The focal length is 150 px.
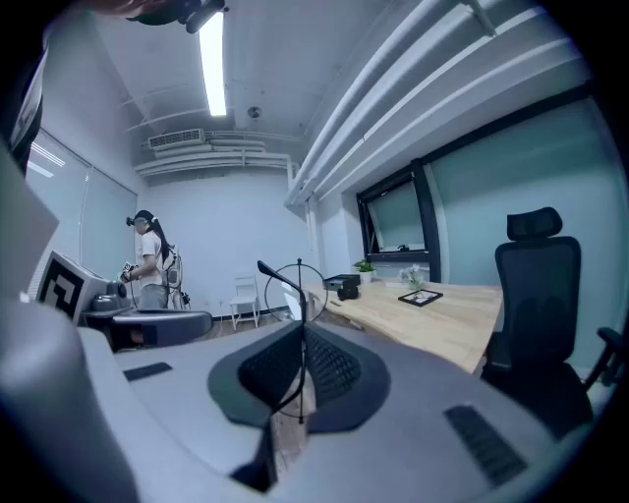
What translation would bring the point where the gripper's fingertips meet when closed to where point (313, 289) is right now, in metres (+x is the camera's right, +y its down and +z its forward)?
(0.044, 0.276, 1.173)

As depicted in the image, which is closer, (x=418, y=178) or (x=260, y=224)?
(x=418, y=178)

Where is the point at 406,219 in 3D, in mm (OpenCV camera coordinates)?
(1105, -367, 1490)

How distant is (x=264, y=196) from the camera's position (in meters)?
2.654

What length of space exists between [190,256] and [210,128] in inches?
87.77

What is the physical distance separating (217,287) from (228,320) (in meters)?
0.626

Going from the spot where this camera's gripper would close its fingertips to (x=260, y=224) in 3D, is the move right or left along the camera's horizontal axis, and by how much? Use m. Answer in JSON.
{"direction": "left", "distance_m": 0.864}

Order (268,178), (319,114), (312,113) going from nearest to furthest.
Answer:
(319,114)
(312,113)
(268,178)

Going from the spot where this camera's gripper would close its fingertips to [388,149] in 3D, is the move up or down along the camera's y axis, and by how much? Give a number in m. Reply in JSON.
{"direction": "up", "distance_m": 0.960}

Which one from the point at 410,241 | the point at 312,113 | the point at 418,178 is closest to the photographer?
the point at 418,178

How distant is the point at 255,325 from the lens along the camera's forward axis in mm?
2133

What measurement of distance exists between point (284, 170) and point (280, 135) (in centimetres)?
71.9

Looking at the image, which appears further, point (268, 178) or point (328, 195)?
point (268, 178)

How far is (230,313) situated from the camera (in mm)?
2381

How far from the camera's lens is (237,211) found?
2.485 metres

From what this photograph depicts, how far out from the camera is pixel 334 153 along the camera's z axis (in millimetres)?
1318

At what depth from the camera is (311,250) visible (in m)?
2.579

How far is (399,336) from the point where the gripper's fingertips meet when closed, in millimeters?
509

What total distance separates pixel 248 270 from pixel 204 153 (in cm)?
210.1

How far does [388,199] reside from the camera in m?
1.656

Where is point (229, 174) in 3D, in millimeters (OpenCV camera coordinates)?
(-1500, -1471, 2440)

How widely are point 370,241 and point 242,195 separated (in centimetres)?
232.7

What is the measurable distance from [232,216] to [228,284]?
1.204m

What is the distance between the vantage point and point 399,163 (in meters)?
1.171

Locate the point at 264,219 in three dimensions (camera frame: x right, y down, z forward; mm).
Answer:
(-807, -595, 2643)

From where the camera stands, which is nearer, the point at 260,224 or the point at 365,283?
the point at 365,283

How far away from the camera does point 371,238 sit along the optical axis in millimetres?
1959
